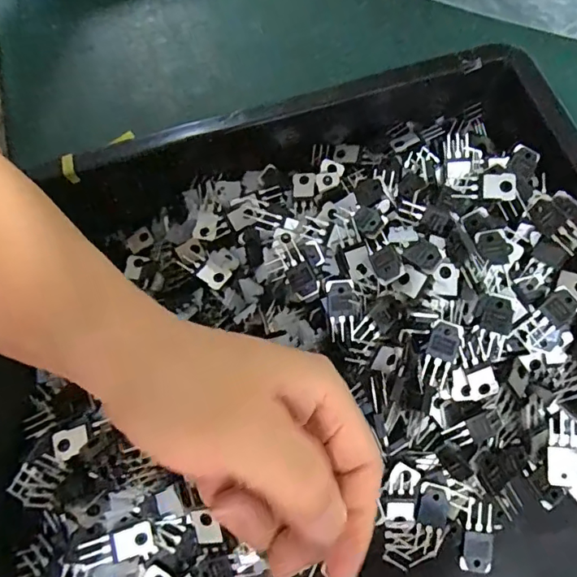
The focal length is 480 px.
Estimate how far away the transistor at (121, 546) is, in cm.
24.9
